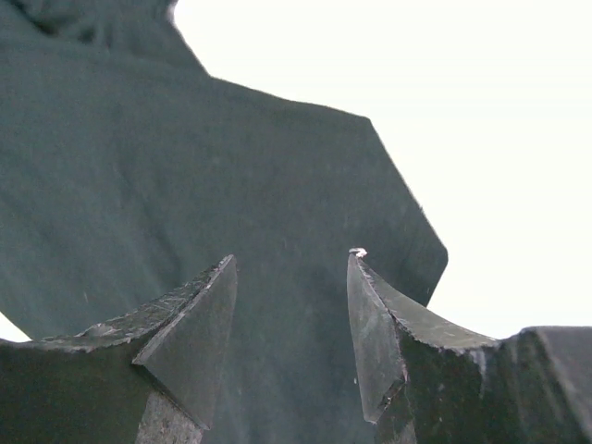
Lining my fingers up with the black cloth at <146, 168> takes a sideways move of 4.2 inches left.
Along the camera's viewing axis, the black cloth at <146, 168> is 10.0 inches out.
